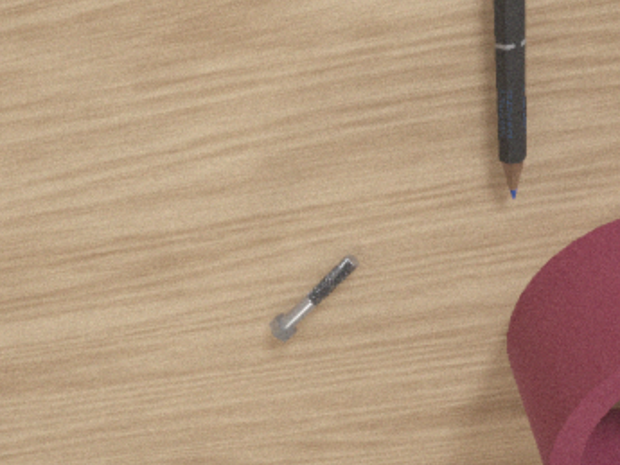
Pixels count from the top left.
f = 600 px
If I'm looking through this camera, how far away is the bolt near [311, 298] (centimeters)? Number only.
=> 18.3
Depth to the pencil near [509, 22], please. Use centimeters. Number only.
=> 13.6
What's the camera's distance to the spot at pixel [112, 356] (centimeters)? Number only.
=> 20.7
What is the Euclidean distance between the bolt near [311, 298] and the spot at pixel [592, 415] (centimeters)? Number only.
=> 8.3
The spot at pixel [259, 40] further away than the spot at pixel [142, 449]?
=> no
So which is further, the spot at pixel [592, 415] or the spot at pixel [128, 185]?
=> spot at pixel [128, 185]
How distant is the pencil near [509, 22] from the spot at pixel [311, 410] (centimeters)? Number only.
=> 14.6
